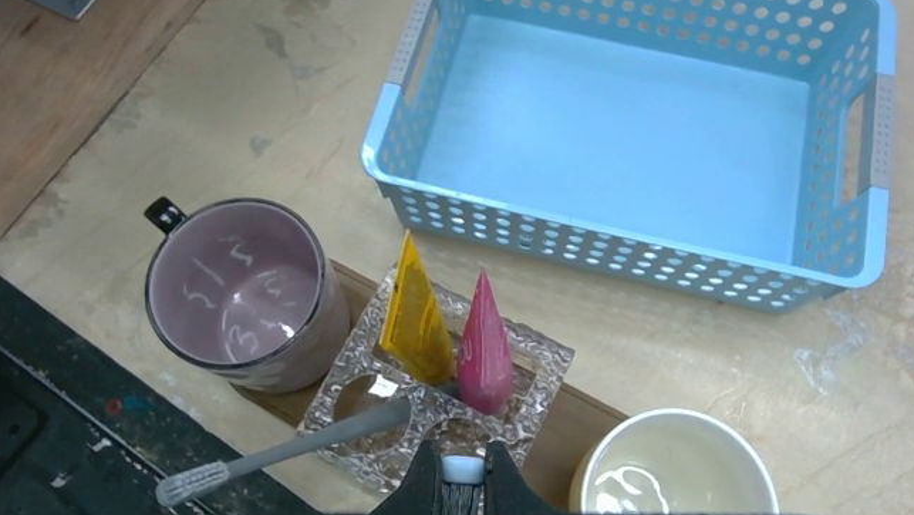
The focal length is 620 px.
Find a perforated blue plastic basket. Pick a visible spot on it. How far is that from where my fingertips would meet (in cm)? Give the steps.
Where the fingertips would meet: pixel (466, 450), depth ≈ 14.6 cm
Perforated blue plastic basket: pixel (630, 127), depth ≈ 45.4 cm
Ahead = object depth - fingertip depth = 45.4 - 14.6 = 30.8 cm
Right of the fingertips ≈ 11.6 cm
Down from the fingertips ≈ -16.1 cm
Total distance = √(ahead² + right² + down²) = √(30.8² + 11.6² + (-16.1)²) = 36.6 cm
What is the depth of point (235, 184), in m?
0.448
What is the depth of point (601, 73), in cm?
46.8
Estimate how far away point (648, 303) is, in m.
0.413
